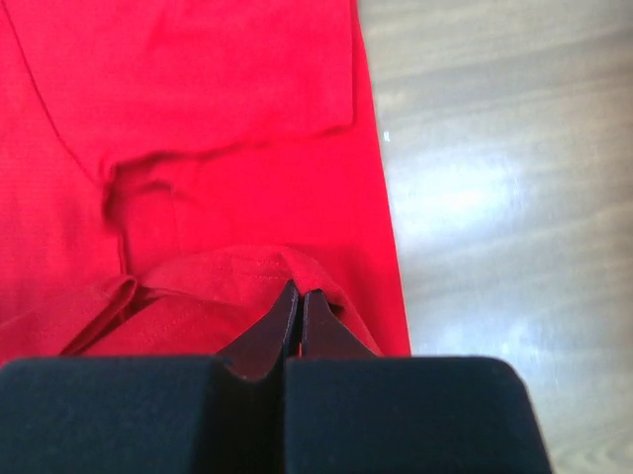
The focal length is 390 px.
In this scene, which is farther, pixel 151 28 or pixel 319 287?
pixel 151 28

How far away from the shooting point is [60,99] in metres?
0.215

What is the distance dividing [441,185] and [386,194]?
0.031 meters

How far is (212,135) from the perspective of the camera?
0.669ft

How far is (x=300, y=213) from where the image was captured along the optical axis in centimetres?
20.1

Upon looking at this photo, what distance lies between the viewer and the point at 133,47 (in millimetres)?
212

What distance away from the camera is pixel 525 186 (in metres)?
0.207

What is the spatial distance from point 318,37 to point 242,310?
14.9 centimetres

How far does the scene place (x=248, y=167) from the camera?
20.6 cm

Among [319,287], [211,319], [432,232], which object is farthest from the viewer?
[432,232]

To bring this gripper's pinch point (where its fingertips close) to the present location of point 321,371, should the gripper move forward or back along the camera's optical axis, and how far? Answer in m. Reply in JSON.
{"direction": "back", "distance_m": 0.116}

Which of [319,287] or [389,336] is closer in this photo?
[319,287]

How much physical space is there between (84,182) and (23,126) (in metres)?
0.050

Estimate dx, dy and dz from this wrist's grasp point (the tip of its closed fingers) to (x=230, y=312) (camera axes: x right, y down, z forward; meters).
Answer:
(-0.036, 0.016, 0.038)

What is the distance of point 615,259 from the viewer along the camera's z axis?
0.669ft

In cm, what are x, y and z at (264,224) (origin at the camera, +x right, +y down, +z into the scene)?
(-2.8, -0.8, 20.2)

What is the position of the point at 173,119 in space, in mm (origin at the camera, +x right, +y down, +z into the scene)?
(-78, -64, 207)

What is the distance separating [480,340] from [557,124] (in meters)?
0.123

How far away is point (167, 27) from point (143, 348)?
0.172 m

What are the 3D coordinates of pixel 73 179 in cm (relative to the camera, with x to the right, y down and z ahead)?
(-13.5, -3.3, 21.2)

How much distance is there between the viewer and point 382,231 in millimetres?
202

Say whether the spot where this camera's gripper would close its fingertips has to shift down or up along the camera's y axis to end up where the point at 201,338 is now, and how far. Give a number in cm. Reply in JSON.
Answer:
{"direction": "down", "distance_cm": 2.9}

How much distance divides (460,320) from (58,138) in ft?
0.798

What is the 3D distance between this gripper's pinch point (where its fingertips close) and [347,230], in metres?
0.060

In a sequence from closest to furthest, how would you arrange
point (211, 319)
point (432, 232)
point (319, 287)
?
point (319, 287)
point (211, 319)
point (432, 232)

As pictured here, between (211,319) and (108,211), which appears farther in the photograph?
(108,211)

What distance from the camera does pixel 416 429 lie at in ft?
0.098
